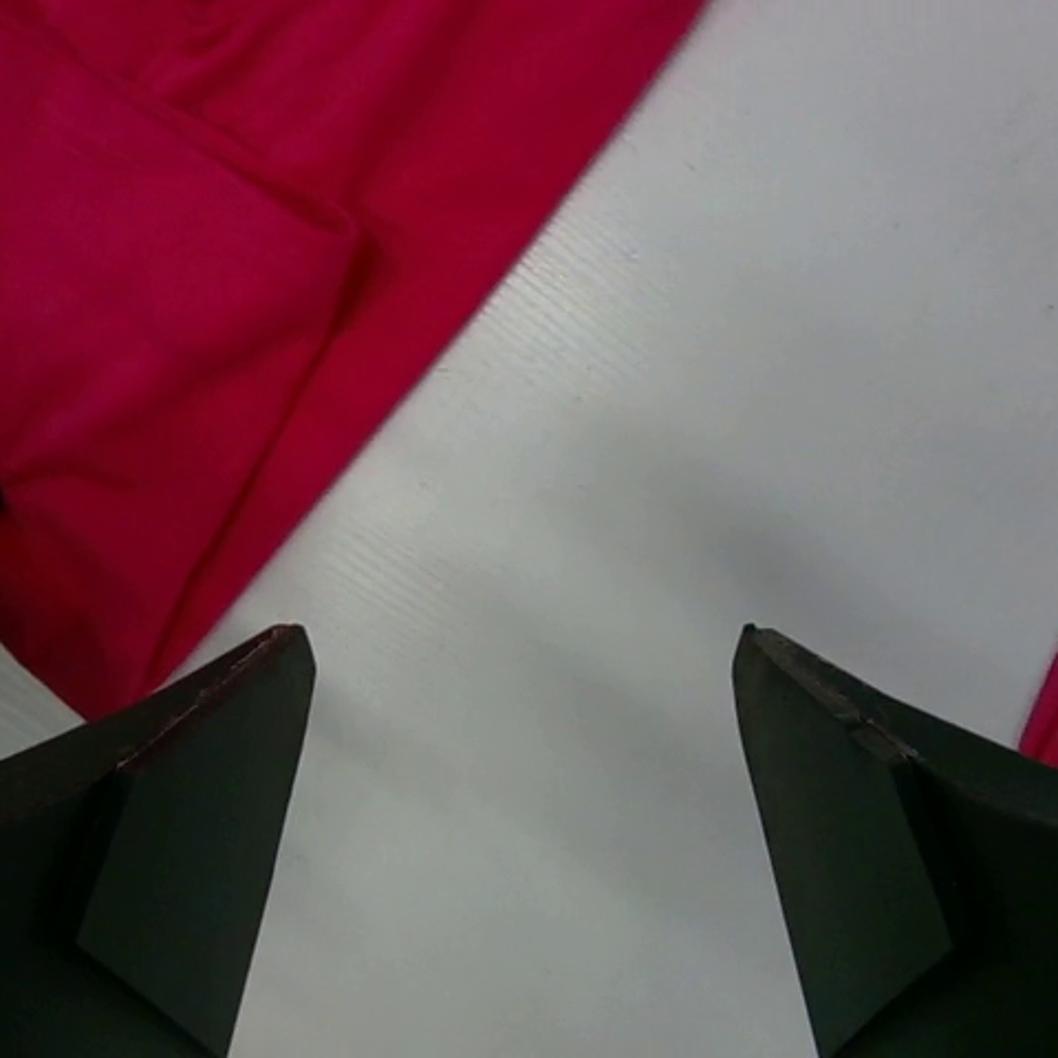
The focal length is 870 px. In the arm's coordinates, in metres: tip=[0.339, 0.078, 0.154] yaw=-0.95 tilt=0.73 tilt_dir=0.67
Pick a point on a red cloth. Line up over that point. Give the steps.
Red cloth: at (150, 247)
Spot straight below the gripper: (547, 528)
Gap right in the picture ≈ -0.132 m
Gap up in the picture ≈ 0.097 m
Picture right, in the arm's axes = (cos(yaw), sin(yaw)) = (cos(-0.95), sin(-0.95)) = (0.582, -0.813)
Picture up, in the arm's axes = (-sin(yaw), cos(yaw)) = (0.813, 0.582)
Move = gap right · picture right + gap up · picture up = -0.132 · (0.582, -0.813) + 0.097 · (0.813, 0.582) = (0.002, 0.164) m
New position = tip + move = (0.339, 0.078) + (0.002, 0.164) = (0.341, 0.242) m
Length of the move = √(0.002² + 0.164²) = 0.164 m
Lined up before moving (within 0.02 m)? 0.164 ≥ 0.02, so no
